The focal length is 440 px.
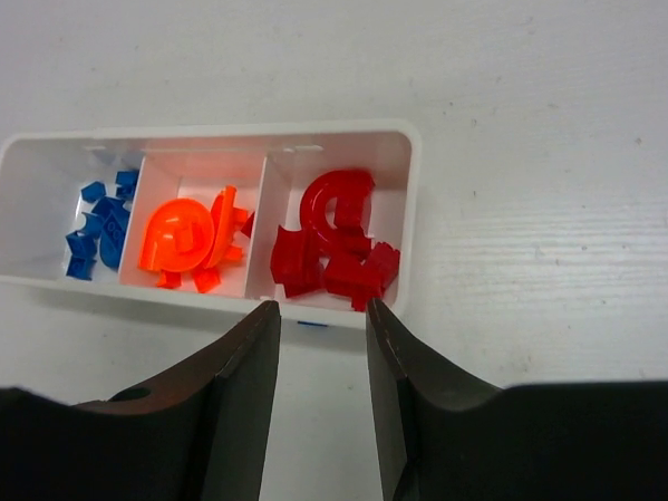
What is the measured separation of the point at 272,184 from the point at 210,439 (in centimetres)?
20.1

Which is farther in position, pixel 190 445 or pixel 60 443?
pixel 190 445

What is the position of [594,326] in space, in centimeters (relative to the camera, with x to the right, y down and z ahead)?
(13.1, 3.8, 21.8)

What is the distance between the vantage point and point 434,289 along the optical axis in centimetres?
24.6

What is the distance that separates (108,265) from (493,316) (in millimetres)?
251

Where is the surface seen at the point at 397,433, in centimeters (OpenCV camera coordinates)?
(1.0, 2.8, 6.6)

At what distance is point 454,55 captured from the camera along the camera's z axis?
27.3 centimetres

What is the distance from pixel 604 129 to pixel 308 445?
240mm

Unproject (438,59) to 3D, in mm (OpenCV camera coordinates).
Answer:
(66, -120, 276)

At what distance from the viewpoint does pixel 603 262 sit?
223 millimetres

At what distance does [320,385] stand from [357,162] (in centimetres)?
12.9

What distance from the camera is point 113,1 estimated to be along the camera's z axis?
0.384 metres

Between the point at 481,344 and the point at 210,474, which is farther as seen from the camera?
the point at 481,344

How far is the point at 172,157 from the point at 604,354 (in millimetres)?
268

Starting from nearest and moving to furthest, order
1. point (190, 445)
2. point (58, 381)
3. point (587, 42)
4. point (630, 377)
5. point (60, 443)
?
point (60, 443) < point (190, 445) < point (630, 377) < point (587, 42) < point (58, 381)

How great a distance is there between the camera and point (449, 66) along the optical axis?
0.894ft

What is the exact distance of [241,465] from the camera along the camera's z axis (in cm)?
8.8

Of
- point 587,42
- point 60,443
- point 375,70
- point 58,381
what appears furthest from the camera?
point 58,381

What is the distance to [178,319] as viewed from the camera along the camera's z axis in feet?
0.964

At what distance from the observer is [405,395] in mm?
70

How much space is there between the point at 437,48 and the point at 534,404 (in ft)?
0.941

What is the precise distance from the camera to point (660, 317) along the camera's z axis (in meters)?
0.210

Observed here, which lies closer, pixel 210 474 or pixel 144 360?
pixel 210 474
